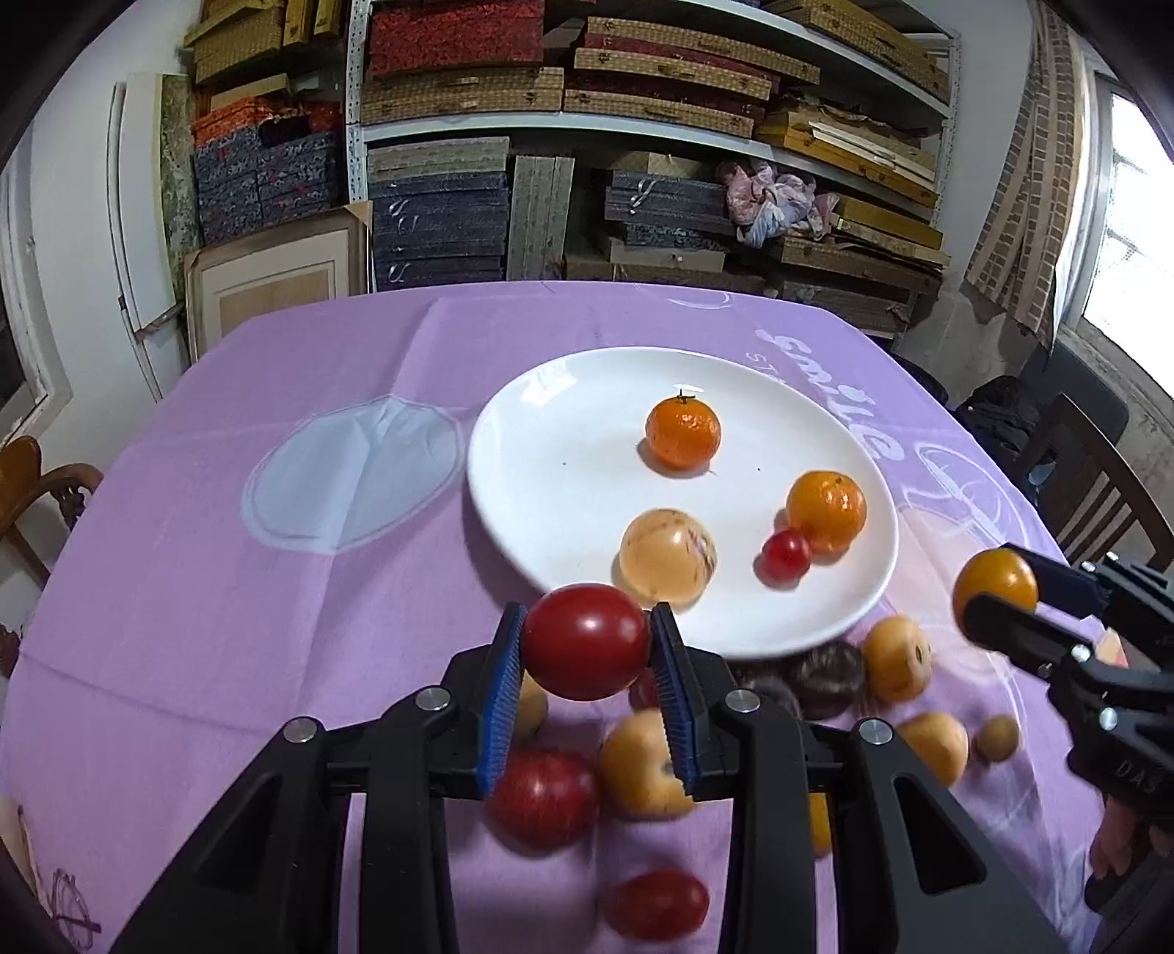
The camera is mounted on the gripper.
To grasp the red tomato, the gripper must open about 31 mm.
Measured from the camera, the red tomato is 100 mm away.
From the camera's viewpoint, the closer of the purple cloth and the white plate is the purple cloth.
